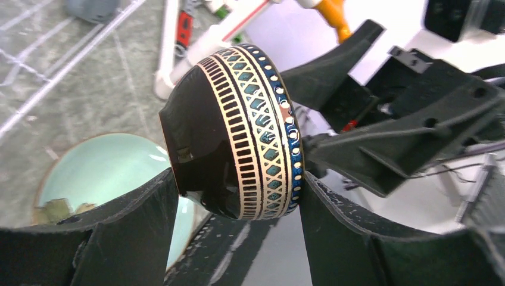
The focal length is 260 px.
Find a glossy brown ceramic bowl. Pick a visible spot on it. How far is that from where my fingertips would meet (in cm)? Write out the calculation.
Where the fingertips would meet: pixel (241, 174), depth ≈ 14.9 cm
Glossy brown ceramic bowl: pixel (230, 125), depth ≈ 11.5 cm
Ahead = object depth - fingertip depth = 11.5 - 14.9 = -3.4 cm
Right of the fingertips ≈ -0.3 cm
Down from the fingertips ≈ -2.6 cm
Total distance = sqrt(ahead^2 + right^2 + down^2) = sqrt((-3.4)^2 + (-0.3)^2 + (-2.6)^2) = 4.3 cm
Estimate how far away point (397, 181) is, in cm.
19.1
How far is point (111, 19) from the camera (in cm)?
43.9
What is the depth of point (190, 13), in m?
0.583
